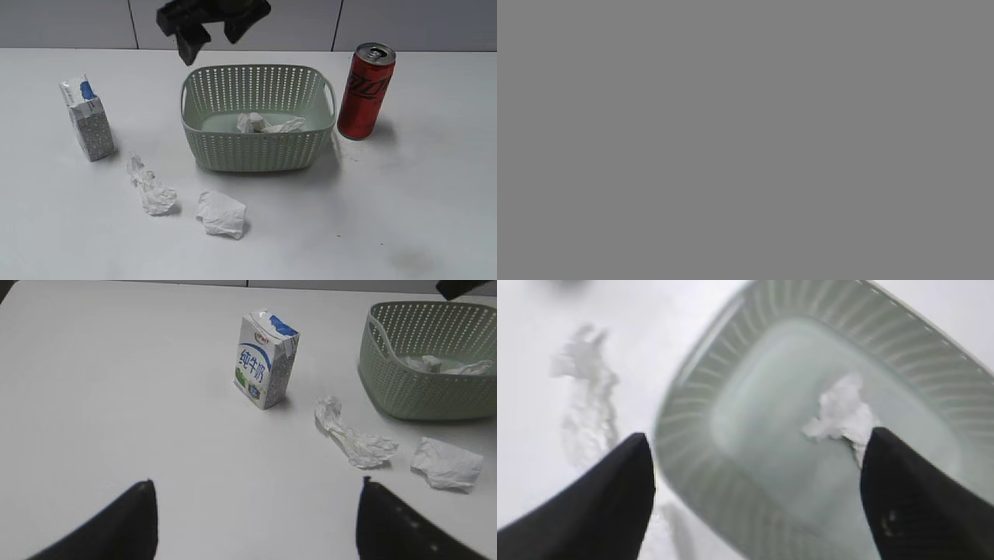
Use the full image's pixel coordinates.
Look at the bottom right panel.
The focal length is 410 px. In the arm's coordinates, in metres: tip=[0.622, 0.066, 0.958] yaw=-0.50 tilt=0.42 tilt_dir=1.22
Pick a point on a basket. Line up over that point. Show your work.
Basket: at (704, 460)
Where the gripper would land: (772, 411)
Offset right in the image: about -0.045 m
Offset up in the image: about -0.029 m
Image right, in the arm's axes = (cos(yaw), sin(yaw)) = (cos(-0.50), sin(-0.50)) = (0.878, -0.479)
Image up, in the arm's axes = (-sin(yaw), cos(yaw)) = (0.479, 0.878)
Move = offset right * image right + offset up * image up = -0.045 * (0.878, -0.479) + (-0.029) * (0.479, 0.878) = (-0.053, -0.004) m
Target = tip + move = (0.622, 0.066) + (-0.053, -0.004) = (0.569, 0.062) m
Distance to move = sqrt((-0.053)^2 + (-0.004)^2) = 0.053 m
Lined up to begin with (within 0.02 m)? 0.053 >= 0.02, so no
